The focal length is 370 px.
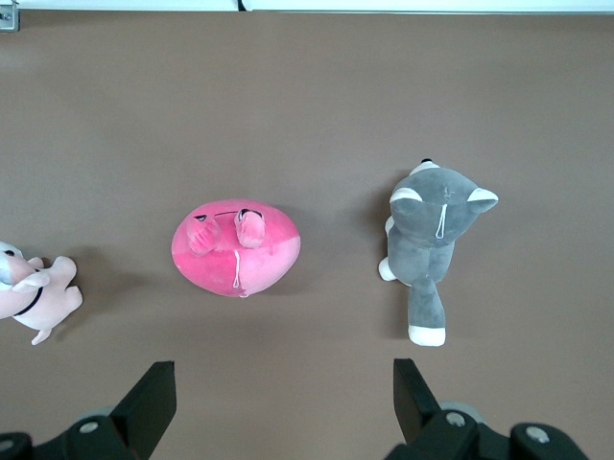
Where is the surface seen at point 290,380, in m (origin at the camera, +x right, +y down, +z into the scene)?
(-0.033, 0.261, 0.646)

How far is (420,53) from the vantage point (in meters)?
0.64

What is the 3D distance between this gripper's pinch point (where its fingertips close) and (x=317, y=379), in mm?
522

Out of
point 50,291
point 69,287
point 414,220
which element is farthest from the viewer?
point 69,287

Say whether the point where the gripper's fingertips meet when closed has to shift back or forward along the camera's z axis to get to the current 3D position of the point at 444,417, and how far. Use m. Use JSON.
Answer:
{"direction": "back", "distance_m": 0.057}

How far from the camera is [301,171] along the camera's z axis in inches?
25.23

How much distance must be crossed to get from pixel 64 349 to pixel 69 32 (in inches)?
21.94

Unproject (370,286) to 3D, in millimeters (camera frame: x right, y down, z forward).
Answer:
(106, 94, 642)

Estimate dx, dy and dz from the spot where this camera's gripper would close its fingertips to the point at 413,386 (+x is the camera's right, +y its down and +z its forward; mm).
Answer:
(46, -7, -40)

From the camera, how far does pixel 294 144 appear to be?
64.0cm

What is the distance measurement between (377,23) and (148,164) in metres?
0.47

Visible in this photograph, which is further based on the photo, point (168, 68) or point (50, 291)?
point (168, 68)

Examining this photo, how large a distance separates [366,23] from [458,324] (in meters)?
0.54

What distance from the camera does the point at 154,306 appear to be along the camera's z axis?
2.123ft

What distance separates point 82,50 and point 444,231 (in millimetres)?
675

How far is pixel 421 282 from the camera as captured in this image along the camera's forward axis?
55.3 cm

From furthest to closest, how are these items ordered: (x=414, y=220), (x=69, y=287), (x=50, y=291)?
(x=69, y=287) → (x=50, y=291) → (x=414, y=220)

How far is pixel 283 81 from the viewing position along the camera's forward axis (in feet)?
2.10

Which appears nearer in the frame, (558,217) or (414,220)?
(414,220)

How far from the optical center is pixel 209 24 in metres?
0.64

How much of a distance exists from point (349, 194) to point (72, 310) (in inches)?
20.29

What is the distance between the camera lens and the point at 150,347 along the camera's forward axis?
0.65 m

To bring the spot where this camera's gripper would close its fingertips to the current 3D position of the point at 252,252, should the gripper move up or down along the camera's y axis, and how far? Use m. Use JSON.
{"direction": "up", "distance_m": 0.032}

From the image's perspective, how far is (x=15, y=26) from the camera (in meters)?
0.64

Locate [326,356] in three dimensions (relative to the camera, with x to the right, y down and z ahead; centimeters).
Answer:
(3.0, 21.7, 64.5)

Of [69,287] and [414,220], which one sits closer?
[414,220]

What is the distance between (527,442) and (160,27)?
752 mm
